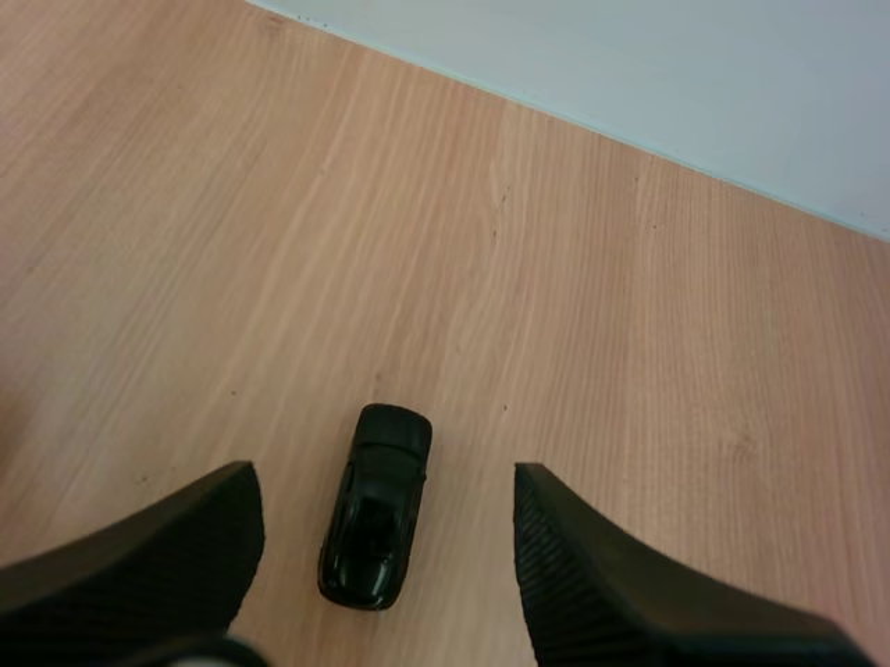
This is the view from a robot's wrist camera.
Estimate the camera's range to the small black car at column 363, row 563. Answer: 16.4 cm
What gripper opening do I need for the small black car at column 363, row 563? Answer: 2.6 cm
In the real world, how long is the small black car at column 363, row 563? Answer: 6.5 cm
